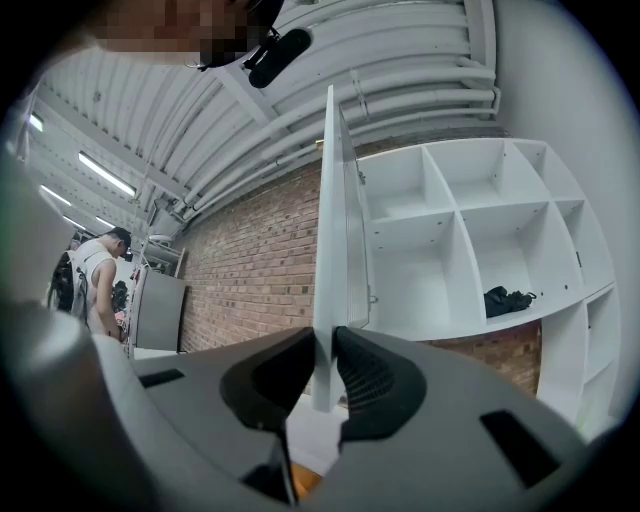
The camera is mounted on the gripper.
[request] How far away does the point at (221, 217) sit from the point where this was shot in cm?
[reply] 168 cm.
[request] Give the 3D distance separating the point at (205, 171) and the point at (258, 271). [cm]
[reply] 182 cm.
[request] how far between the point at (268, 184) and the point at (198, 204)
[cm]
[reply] 115 cm.
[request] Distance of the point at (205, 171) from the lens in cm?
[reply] 162 cm.
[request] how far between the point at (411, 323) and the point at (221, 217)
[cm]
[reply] 213 cm.
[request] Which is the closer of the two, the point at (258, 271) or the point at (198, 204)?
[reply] The point at (258, 271).
